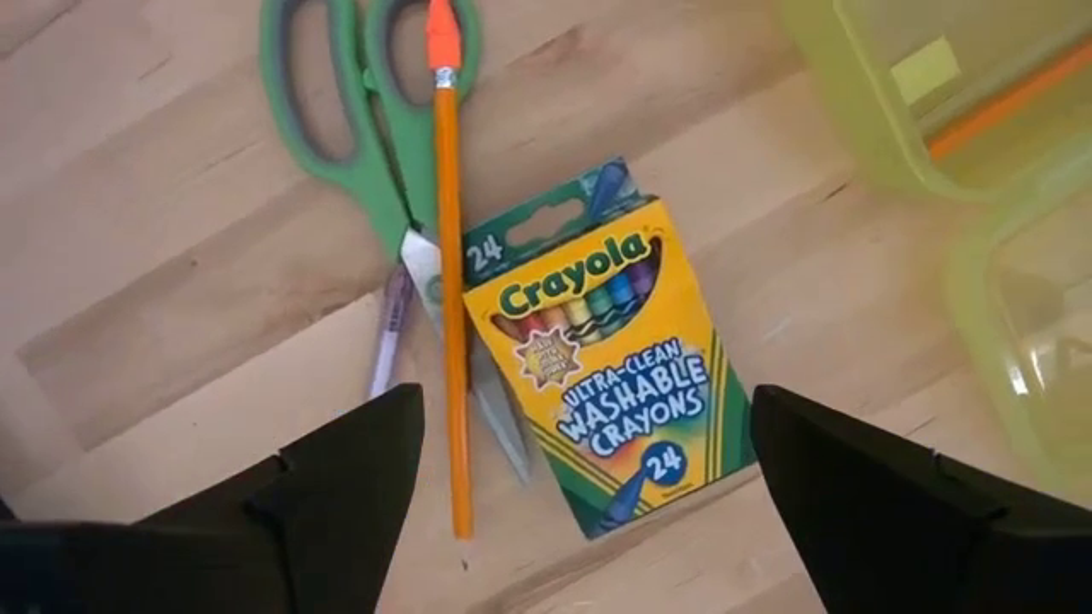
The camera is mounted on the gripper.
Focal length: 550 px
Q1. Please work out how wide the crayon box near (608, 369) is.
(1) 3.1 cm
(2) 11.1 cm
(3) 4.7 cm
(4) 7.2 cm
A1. (4) 7.2 cm

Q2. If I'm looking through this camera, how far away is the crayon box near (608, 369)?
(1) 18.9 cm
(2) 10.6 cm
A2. (1) 18.9 cm

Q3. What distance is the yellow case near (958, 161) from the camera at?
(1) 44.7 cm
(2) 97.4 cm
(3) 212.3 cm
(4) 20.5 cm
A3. (4) 20.5 cm

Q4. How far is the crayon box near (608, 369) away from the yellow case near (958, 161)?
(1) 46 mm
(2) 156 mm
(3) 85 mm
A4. (2) 156 mm

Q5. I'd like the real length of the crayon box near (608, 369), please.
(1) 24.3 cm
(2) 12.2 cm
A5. (2) 12.2 cm

